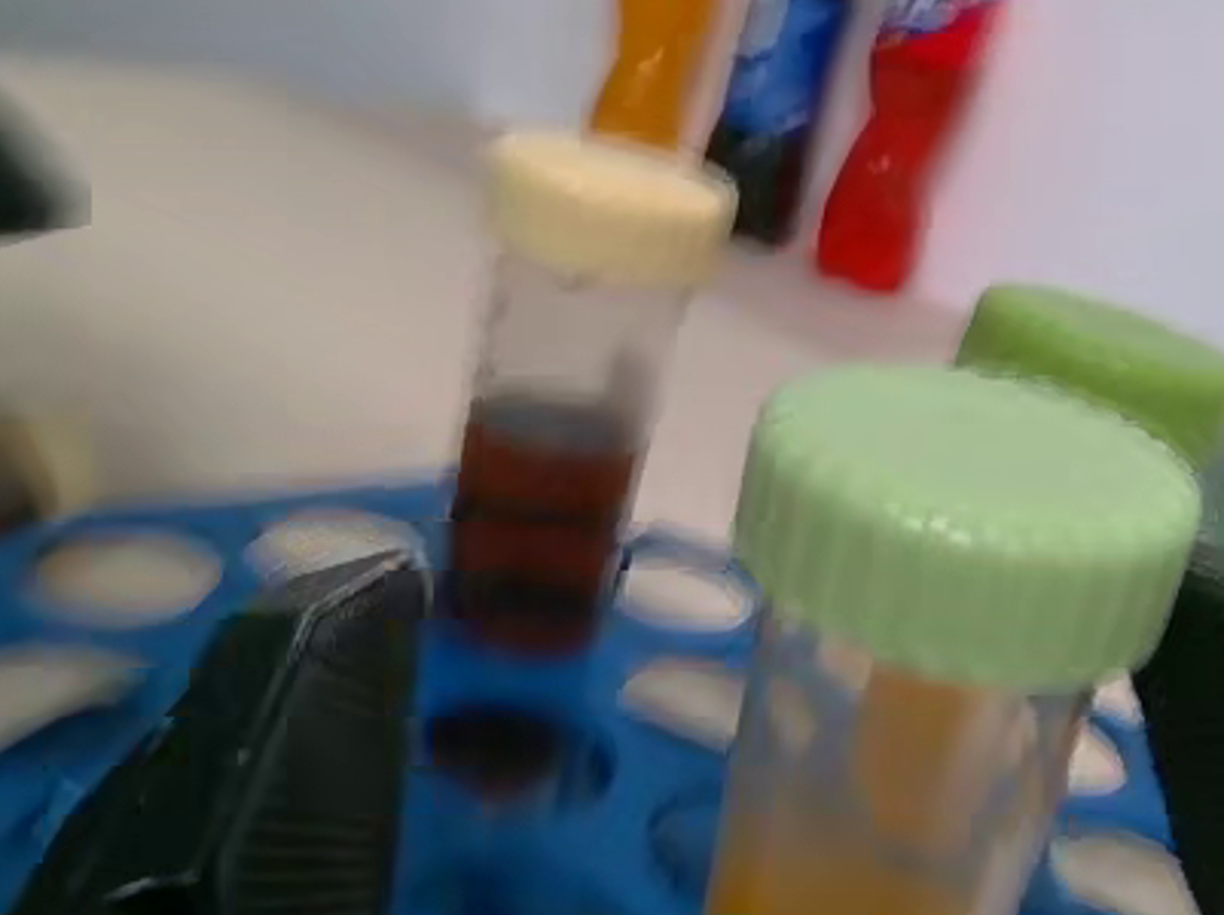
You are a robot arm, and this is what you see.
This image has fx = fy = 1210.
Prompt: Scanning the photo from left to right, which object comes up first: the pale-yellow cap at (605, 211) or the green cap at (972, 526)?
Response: The pale-yellow cap.

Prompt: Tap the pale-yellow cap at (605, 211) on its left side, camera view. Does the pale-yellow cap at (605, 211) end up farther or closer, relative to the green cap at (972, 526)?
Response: Closer.

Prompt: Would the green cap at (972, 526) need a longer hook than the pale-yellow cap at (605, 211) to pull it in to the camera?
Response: No.

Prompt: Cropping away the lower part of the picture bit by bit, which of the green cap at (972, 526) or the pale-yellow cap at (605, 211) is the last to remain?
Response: The pale-yellow cap.

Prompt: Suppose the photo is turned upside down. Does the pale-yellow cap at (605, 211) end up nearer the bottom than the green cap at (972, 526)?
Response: Yes.

